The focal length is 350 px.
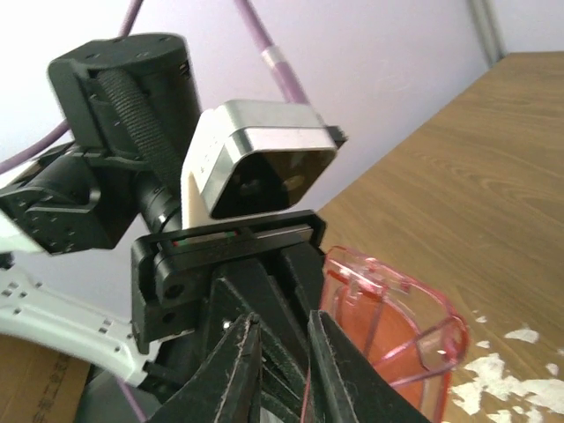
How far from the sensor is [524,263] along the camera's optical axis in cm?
37.7

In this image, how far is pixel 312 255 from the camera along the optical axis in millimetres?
162

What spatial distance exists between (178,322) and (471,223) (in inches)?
16.66

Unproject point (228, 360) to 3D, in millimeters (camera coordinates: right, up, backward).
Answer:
(-11, -28, -66)

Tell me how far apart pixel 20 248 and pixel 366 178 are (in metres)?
0.56

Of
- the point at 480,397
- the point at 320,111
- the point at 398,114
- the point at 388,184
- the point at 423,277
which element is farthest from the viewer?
the point at 398,114

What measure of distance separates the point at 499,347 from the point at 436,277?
111mm

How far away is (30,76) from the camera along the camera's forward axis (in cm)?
50.7

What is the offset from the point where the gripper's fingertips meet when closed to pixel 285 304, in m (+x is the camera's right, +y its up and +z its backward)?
(0.001, -0.004, -0.045)

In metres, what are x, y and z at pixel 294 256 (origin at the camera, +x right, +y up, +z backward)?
(0.005, -0.020, -0.157)

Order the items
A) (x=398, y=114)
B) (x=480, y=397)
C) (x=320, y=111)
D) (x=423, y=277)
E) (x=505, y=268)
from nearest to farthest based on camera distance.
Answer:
(x=480, y=397) → (x=505, y=268) → (x=423, y=277) → (x=320, y=111) → (x=398, y=114)

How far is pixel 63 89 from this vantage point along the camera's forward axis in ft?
0.58

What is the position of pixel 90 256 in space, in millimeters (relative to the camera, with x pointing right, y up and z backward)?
(-374, -84, -663)

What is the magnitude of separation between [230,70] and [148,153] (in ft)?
1.53

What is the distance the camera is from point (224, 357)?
6.7 centimetres

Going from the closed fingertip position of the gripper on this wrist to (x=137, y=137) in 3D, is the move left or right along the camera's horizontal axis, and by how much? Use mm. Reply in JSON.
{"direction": "left", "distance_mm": 76}

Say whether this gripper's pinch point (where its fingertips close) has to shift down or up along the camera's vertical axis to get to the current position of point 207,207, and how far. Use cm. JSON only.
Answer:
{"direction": "up", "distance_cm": 3.5}

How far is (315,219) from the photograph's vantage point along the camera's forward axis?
0.632 feet

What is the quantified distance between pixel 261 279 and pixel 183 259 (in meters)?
0.03

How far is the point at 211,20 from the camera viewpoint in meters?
0.56

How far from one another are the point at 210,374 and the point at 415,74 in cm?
74.5

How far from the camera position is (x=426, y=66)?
681 mm

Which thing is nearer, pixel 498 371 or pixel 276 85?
pixel 498 371

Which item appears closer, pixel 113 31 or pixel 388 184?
pixel 113 31

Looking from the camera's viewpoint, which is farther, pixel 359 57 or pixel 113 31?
pixel 359 57

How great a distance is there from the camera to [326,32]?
2.001ft

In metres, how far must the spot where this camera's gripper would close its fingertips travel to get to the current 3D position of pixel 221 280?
0.05
